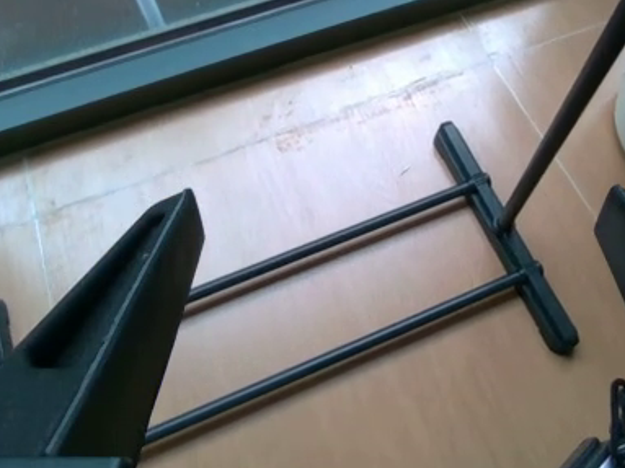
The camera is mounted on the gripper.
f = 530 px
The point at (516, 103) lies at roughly 910 mm from the camera.
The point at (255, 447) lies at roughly 721 mm from the camera.
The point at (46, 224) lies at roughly 880 mm from the camera.
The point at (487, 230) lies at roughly 808 mm from the camera.
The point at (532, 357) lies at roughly 735 mm from the camera.
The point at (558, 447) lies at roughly 685 mm from the camera.
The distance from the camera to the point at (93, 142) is 936 mm.
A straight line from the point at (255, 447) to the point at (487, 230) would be 461 mm long.
